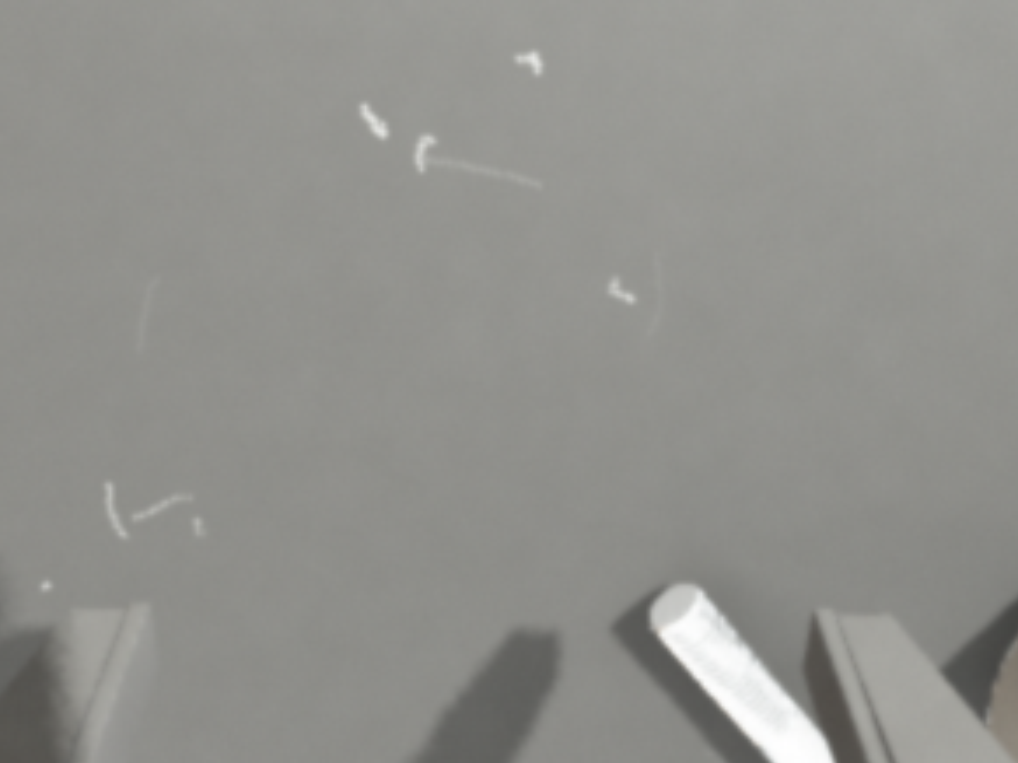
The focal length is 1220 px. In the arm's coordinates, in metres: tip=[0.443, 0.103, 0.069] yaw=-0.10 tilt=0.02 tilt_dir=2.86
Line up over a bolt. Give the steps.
Bolt: at (757, 712)
Where the gripper would land: (487, 397)
Error right in the image ≈ 0.036 m
Error up in the image ≈ -0.043 m
Image right, in the arm's axes = (cos(yaw), sin(yaw)) = (cos(-0.10), sin(-0.10)) = (0.995, -0.100)
Image up, in the arm's axes = (-sin(yaw), cos(yaw)) = (0.100, 0.995)
Move = error right × image right + error up × image up = 0.036 × (0.995, -0.100) + (-0.043) × (0.100, 0.995) = (0.032, -0.046) m
New position = tip + move = (0.443, 0.103) + (0.032, -0.046) = (0.475, 0.057) m
Distance to move = √(0.032² + (-0.046)²) = 0.056 m
Lined up before the move (within 0.02 m)? 0.056 ≥ 0.02, so no
